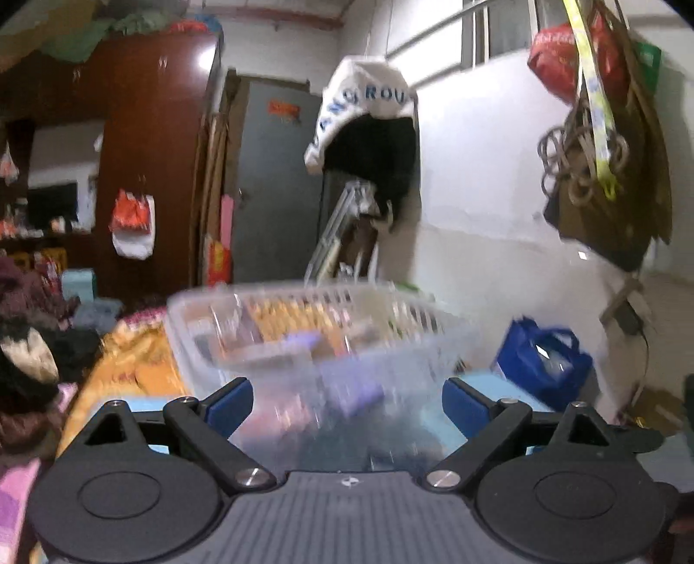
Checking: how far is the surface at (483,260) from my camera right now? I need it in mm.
1012 mm
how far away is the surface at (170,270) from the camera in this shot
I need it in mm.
2141 mm
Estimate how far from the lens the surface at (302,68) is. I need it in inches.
95.1 in
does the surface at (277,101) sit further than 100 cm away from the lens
Yep
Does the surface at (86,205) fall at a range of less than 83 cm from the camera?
Nope
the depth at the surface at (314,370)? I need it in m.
0.195 m
